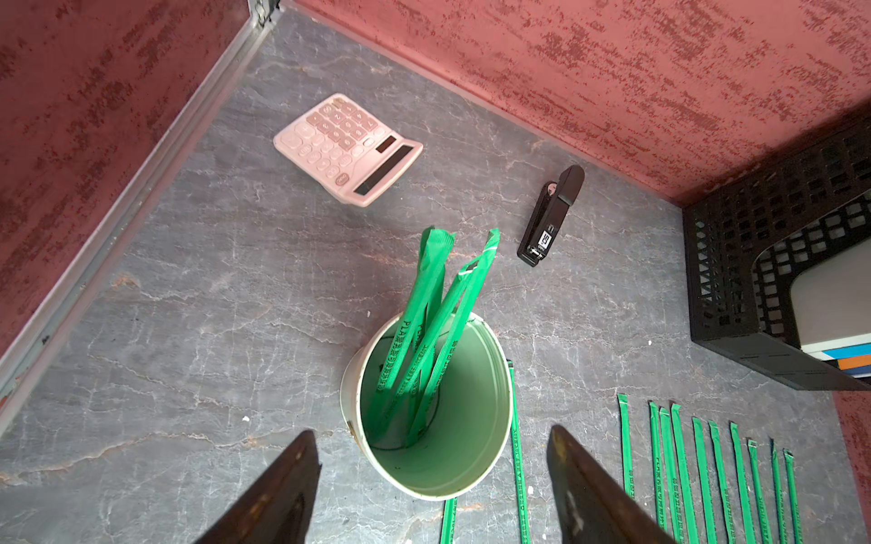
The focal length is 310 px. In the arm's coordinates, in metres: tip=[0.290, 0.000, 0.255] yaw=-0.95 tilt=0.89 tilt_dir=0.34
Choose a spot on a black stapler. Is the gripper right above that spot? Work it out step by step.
Black stapler: pixel (558, 195)
Where the gripper would land: (355, 411)
Gap right in the picture ≈ 0.251 m
Gap up in the picture ≈ 0.260 m
Picture right, in the arm's axes = (cos(yaw), sin(yaw)) = (cos(-0.95), sin(-0.95)) = (0.582, -0.813)
Picture up, in the arm's axes = (-sin(yaw), cos(yaw)) = (0.813, 0.582)
Move = gap right × picture right + gap up × picture up = 0.251 × (0.582, -0.813) + 0.260 × (0.813, 0.582) = (0.357, -0.053) m
New position = tip + move = (0.290, 0.000) + (0.357, -0.053) = (0.647, -0.053) m
Distance to move = √(0.357² + (-0.053)²) = 0.361 m
Lined up (within 0.02 m)? 0.361 ≥ 0.02, so no
